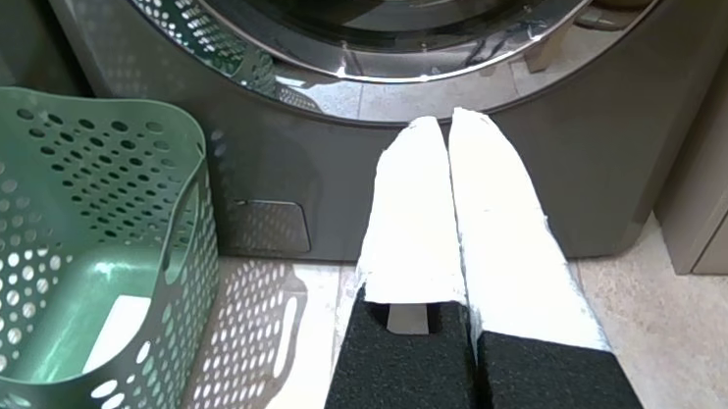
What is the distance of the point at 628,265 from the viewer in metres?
0.877

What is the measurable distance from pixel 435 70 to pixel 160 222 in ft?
1.431

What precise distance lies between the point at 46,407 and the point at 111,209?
0.320 m

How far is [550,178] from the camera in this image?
736 mm

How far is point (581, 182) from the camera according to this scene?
74.5 cm

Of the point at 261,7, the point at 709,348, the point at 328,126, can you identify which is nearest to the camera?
the point at 261,7

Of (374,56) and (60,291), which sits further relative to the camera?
(60,291)

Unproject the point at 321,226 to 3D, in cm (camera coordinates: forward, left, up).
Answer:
(82.6, 5.3, -2.6)

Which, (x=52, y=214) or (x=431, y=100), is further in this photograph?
(x=52, y=214)

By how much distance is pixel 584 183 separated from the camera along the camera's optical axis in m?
0.745

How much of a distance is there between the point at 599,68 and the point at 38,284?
72.4cm

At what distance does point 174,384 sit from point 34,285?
0.827 ft

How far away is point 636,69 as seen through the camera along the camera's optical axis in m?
0.605

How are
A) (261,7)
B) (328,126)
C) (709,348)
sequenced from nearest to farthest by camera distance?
(261,7) → (328,126) → (709,348)

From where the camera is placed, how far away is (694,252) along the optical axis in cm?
82.6

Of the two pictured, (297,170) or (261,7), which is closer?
(261,7)

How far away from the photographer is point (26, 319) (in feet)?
2.694

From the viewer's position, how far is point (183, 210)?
65.5cm

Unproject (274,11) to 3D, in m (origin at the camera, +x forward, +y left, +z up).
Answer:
(0.569, 0.080, 0.175)

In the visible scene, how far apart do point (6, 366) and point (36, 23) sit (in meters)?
0.413

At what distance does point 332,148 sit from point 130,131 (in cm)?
22.0

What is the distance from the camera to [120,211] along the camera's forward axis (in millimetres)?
834

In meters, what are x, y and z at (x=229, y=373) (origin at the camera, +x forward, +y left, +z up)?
(0.810, 0.164, -0.205)
